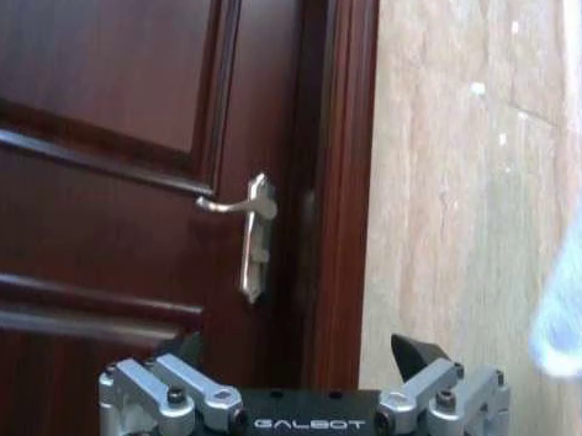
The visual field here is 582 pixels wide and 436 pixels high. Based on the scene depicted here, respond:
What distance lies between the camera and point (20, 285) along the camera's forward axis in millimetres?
497

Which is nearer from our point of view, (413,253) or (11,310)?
(11,310)

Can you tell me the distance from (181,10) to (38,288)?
36.4 centimetres

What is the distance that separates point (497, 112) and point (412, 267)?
0.937 ft

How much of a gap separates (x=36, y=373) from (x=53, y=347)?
3.0 cm

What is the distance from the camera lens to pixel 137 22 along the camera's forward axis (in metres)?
0.58

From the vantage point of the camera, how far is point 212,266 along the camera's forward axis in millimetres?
595

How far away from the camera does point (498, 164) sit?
2.310 ft

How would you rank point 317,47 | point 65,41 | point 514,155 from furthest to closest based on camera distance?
point 514,155 → point 317,47 → point 65,41

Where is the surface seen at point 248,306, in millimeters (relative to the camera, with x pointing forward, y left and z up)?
(610, 65, -101)

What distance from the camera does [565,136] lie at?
78.0 centimetres

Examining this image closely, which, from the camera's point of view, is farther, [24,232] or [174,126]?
[174,126]

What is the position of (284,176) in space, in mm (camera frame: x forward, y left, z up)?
(650, 11, 50)

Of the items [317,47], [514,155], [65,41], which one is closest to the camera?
[65,41]

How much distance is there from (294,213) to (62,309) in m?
0.34

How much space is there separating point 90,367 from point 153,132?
25.8cm

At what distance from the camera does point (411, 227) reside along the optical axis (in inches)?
24.40

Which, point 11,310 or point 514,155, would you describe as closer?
point 11,310

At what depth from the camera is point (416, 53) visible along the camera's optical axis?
0.66m

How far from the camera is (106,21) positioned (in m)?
0.57

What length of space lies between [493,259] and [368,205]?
0.26 m

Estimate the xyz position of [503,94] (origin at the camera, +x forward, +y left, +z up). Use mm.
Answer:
(727, -382, 167)

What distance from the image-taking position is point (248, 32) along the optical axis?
65.3cm
